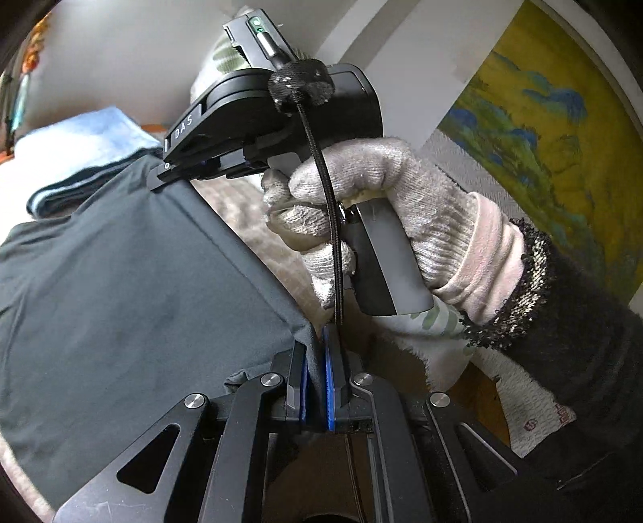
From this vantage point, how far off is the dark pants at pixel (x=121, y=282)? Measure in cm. 12.7
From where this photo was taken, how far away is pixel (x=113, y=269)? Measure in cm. 12.9
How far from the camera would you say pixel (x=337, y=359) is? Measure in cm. 8.9
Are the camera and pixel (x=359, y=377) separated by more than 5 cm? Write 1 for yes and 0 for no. 1
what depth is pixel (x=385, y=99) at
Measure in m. 1.028
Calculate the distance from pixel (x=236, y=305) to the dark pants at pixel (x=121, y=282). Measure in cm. 8.5
